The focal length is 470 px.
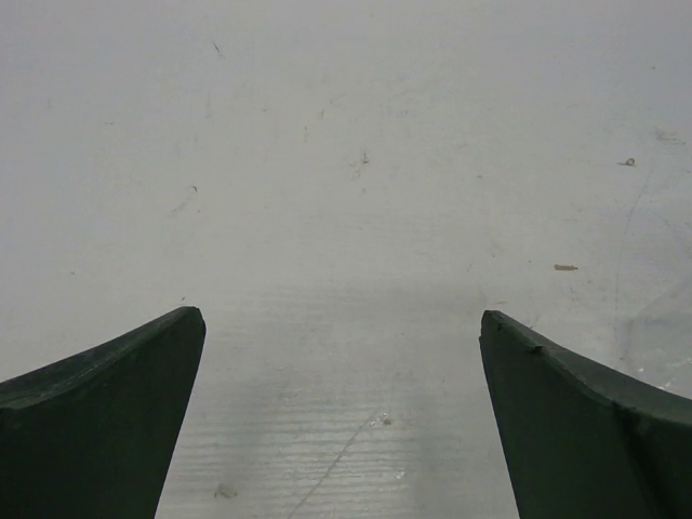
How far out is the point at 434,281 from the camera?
0.235 meters

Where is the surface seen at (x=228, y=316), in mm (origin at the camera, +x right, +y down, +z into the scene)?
(-55, 27, 223)

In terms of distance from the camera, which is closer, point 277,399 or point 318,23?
point 277,399

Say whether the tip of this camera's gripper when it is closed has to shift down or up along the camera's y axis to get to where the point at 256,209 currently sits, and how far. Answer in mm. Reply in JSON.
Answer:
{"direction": "up", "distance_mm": 46}

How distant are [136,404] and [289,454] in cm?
10.2

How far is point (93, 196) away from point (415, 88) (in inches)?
8.00

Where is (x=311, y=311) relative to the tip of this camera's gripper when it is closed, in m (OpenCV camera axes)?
(-0.014, 0.006, 0.076)

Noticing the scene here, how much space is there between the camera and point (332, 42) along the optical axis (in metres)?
0.323

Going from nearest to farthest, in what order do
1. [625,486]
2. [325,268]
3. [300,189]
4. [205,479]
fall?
[625,486], [205,479], [325,268], [300,189]

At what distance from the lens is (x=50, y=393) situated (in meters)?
0.080

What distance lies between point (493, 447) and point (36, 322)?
0.214m

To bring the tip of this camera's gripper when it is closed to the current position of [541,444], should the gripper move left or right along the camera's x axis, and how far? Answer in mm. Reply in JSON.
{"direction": "right", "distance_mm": 44}

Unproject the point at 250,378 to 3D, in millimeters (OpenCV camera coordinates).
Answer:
(-42, 53, 208)

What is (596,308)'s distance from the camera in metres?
0.230

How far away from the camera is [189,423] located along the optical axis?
198mm

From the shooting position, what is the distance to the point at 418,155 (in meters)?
0.276

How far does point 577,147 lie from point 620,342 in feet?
0.412

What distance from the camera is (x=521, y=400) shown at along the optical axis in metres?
0.110

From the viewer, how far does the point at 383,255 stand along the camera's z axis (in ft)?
0.792

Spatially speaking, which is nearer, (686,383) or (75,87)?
(686,383)

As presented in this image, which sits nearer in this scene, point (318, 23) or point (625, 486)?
point (625, 486)

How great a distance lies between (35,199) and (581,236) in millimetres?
294

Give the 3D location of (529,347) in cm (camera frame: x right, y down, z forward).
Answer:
(4.2, 2.0, 10.7)

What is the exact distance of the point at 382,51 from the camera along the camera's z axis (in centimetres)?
32.1

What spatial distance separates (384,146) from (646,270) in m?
0.158

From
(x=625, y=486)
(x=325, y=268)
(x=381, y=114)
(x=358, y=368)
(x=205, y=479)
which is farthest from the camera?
(x=381, y=114)

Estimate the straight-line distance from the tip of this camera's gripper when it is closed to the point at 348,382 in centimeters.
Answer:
7.0
